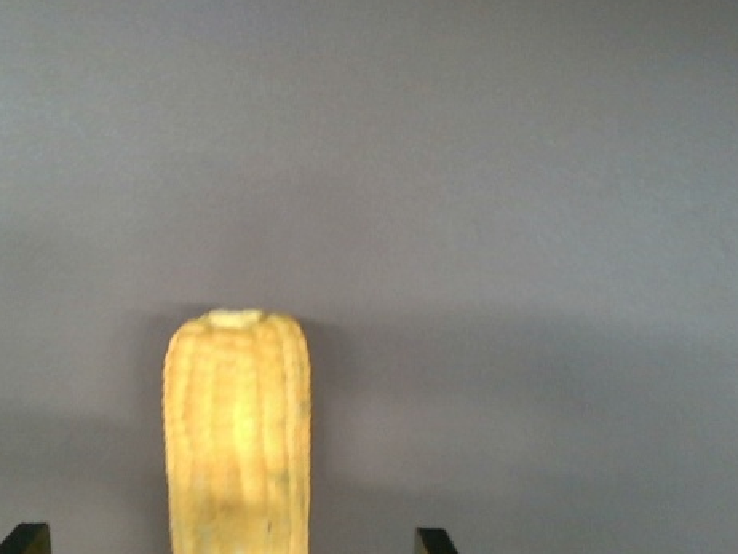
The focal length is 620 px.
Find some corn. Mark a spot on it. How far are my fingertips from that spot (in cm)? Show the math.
Where the fingertips would meet: pixel (238, 542), depth ≈ 16.4 cm
Corn: pixel (237, 366), depth ≈ 19.3 cm
Forward = object depth − fingertip depth = 19.3 − 16.4 = 2.9 cm
Right of the fingertips ≈ -0.2 cm
Down from the fingertips ≈ -4.4 cm
Total distance = √(forward² + right² + down²) = √(2.9² + (-0.2)² + (-4.4)²) = 5.3 cm
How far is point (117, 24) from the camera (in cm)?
21.9
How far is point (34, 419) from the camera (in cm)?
23.8
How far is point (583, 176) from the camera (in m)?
0.229
